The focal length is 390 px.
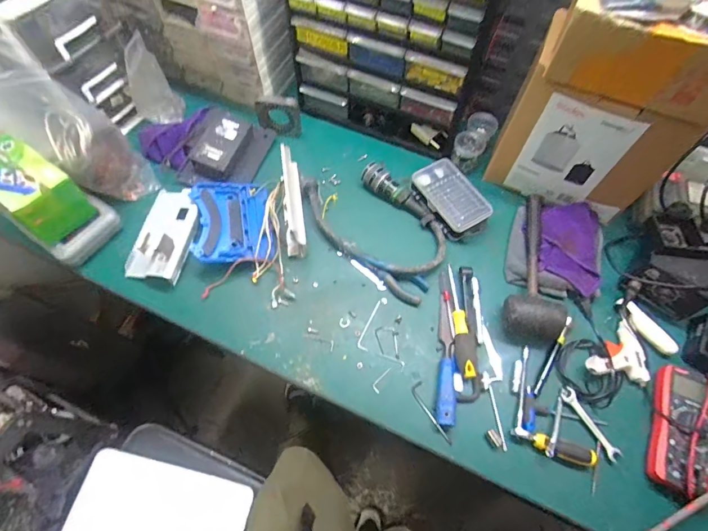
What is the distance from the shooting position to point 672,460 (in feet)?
1.921

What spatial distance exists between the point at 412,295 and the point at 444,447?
256mm

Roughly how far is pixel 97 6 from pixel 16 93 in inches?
8.26

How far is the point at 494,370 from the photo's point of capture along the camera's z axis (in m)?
0.676

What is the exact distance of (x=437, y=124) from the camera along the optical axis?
80.8 cm

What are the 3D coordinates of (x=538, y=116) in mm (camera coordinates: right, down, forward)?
(308, -250, 660)

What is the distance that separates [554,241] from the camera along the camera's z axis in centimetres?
74.2

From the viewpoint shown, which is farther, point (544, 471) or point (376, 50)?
point (376, 50)

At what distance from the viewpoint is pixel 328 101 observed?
86.8 centimetres

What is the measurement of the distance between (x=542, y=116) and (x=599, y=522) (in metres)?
0.626

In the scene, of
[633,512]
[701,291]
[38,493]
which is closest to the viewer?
[633,512]

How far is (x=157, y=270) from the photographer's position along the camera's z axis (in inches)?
28.13

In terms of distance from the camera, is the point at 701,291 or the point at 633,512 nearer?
the point at 633,512

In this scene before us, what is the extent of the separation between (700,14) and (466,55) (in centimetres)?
29.0

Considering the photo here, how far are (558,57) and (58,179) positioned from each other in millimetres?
806

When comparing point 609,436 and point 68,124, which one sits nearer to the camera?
point 609,436

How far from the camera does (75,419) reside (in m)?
0.999

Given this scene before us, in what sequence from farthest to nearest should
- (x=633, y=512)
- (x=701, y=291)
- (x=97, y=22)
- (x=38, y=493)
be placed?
(x=38, y=493) > (x=97, y=22) > (x=701, y=291) > (x=633, y=512)

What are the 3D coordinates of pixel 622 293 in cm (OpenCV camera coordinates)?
(48.1, 5.1, 70.7)

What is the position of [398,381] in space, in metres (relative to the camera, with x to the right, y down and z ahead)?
(0.076, 0.196, 0.669)

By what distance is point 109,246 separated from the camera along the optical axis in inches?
30.41

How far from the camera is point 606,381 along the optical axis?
0.656m

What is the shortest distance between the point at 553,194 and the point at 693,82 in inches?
11.04
